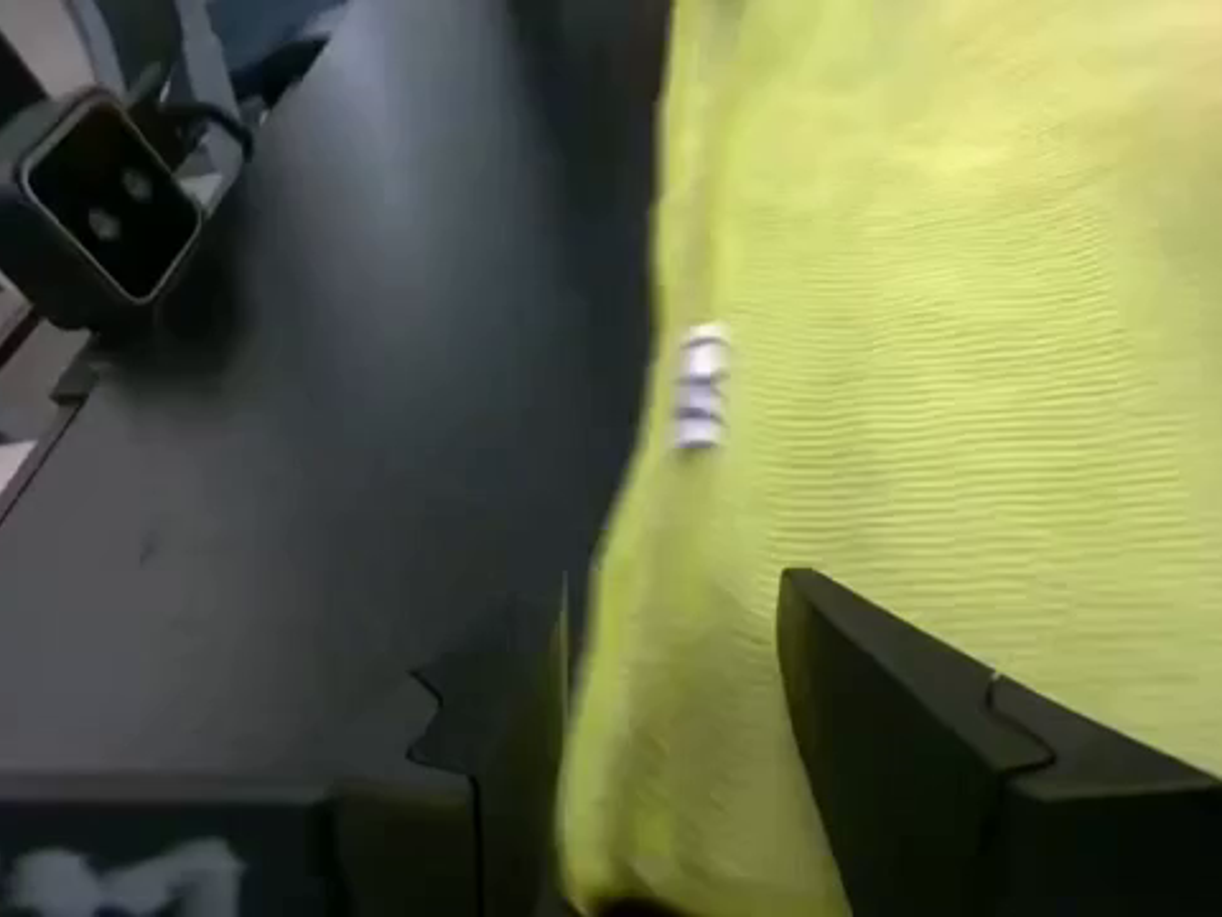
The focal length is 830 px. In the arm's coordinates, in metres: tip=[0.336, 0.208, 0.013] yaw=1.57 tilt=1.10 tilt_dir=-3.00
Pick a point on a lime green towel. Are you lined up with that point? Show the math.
Lime green towel: pixel (1032, 212)
Going straight down, the gripper lands at: (680, 627)
Gap right in the image ≈ 0.070 m
Gap up in the image ≈ 0.072 m
Image right, in the arm's axes = (cos(yaw), sin(yaw)) = (cos(1.57), sin(1.57)) = (0.001, 1.000)
Image up, in the arm's axes = (-sin(yaw), cos(yaw)) = (-1.000, 0.001)
Move = gap right * image right + gap up * image up = 0.070 * (0.001, 1.000) + 0.072 * (-1.000, 0.001) = (-0.072, 0.070) m
Goal = tip + move = (0.336, 0.208) + (-0.072, 0.070) = (0.264, 0.278) m
Length of the move = sqrt((-0.072)^2 + 0.070^2) = 0.100 m
Lined up (within 0.02 m)? 0.100 >= 0.02, so no
